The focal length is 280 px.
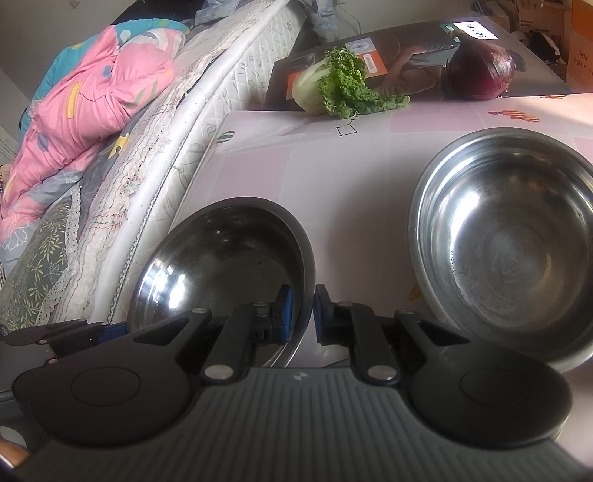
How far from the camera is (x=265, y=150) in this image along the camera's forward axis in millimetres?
320

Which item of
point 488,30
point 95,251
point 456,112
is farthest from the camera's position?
point 488,30

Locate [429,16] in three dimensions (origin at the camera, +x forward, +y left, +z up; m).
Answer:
(1.043, -0.700, 1.134)

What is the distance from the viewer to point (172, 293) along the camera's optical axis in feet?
0.63

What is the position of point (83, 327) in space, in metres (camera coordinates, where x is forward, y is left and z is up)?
(0.163, 0.176, -0.083)

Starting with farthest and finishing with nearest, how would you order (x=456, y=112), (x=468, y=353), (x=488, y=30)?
(x=488, y=30)
(x=456, y=112)
(x=468, y=353)

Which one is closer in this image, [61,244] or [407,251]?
[407,251]

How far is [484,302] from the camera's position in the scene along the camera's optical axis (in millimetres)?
146

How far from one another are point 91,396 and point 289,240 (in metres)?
0.14

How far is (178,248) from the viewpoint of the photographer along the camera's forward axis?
0.645ft

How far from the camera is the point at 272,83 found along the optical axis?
50.7cm

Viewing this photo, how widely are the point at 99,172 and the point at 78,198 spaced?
3.18 inches

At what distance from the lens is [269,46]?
77.2 cm

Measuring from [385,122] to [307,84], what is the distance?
5.47 inches

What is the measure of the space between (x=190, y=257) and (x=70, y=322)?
0.439 feet

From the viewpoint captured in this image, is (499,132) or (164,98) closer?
(499,132)

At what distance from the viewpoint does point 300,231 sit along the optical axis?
6.39 inches

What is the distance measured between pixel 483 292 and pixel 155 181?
1.466 feet

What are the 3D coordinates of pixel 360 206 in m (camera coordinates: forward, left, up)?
(0.227, -0.051, 0.017)

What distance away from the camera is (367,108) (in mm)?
313

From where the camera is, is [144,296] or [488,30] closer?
[144,296]

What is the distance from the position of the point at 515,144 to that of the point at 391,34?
0.47 metres

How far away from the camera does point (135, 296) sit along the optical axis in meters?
0.17
